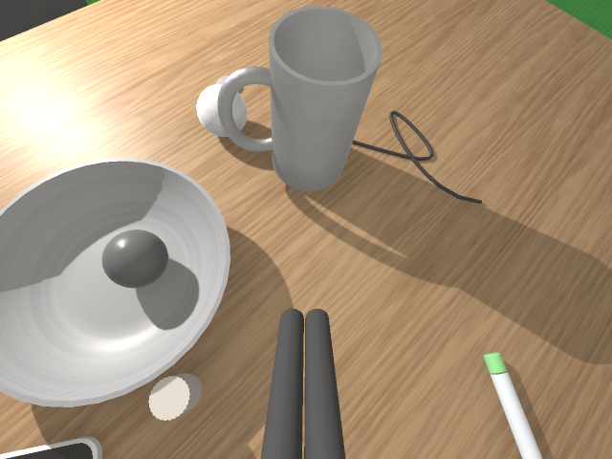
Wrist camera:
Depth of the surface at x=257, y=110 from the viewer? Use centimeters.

Approx. 29.8 centimeters

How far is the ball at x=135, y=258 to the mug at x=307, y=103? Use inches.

Approx. 5.6 inches

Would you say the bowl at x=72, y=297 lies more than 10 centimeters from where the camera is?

Yes

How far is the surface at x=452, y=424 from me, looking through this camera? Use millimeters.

Approx. 208 millimeters

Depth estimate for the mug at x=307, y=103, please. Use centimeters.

Approx. 17.7 centimeters

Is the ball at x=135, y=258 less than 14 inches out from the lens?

Yes

